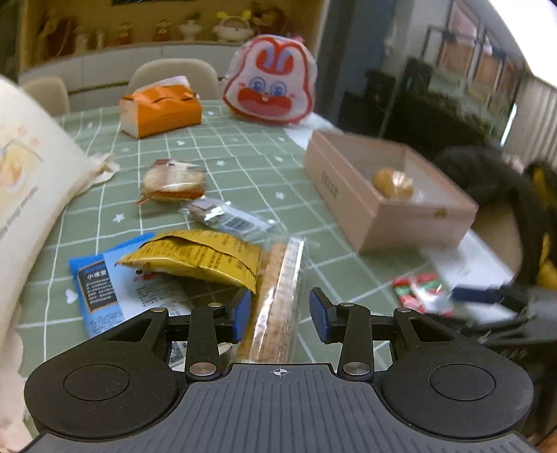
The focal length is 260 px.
> From this vantage point, how far off is the rabbit-face bag at (271, 87)? I need it in mm.
511mm
> nearer the camera? the orange tissue box at (160, 111) or the wrapped sandwich cake at (174, 181)
the wrapped sandwich cake
> So how far away from us is the spot at (365, 118) in this picture? I need it in mm.
2145mm
> Is the blue packet at (94, 282) nearer the camera than the spot at (74, 185) is? Write 1 for yes and 0 for no.
1
> whats closer to the camera the yellow packet at (195, 258) or the spot at (401, 120)
the yellow packet at (195, 258)
> Estimate the distance that separates the rabbit-face bag at (271, 87) and the orange tissue box at (160, 111). I need it in mm.
246mm
> Please report the distance between the lens and the spot at (121, 198). I need it in mm.
274mm
> How far from the camera would you say the spot at (335, 311) is? I need it in mm.
104mm
